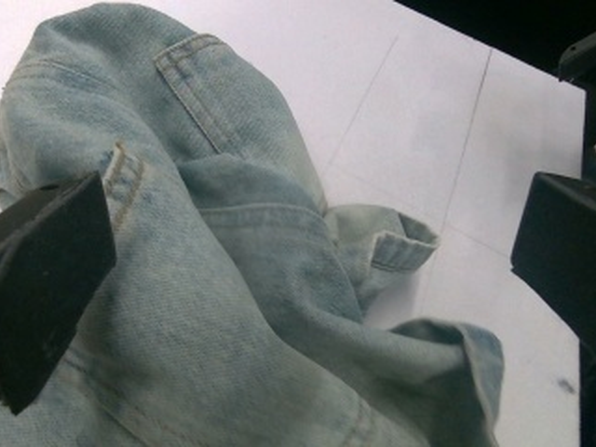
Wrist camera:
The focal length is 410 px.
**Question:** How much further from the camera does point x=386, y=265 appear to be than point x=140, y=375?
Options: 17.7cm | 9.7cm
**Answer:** 9.7cm

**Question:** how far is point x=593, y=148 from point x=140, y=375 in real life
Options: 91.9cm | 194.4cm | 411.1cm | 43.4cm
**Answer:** 91.9cm

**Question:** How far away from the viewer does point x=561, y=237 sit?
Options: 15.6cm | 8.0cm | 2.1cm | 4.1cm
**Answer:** 8.0cm

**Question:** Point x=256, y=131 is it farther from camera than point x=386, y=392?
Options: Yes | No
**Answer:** Yes

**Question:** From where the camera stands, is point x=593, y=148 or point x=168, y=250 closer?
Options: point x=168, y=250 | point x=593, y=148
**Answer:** point x=168, y=250

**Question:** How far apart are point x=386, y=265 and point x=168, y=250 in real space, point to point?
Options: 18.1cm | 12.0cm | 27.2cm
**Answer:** 12.0cm

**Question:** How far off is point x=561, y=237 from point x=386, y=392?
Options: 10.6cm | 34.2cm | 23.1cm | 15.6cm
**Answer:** 10.6cm

